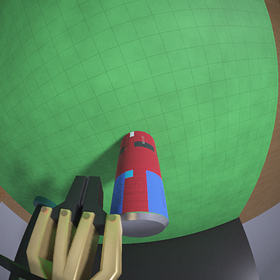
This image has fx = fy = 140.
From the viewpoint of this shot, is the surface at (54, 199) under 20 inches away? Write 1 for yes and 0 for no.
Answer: 1
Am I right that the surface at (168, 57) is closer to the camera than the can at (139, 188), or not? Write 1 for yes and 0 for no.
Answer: 0
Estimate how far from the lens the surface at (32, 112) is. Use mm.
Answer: The camera is 178 millimeters from the surface at (32, 112).
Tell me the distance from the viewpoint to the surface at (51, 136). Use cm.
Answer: It's roughly 20.4 centimeters from the lens.
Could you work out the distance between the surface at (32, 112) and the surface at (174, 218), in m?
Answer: Close to 0.439 meters.
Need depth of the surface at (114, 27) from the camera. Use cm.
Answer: About 12.7 centimeters from the camera.
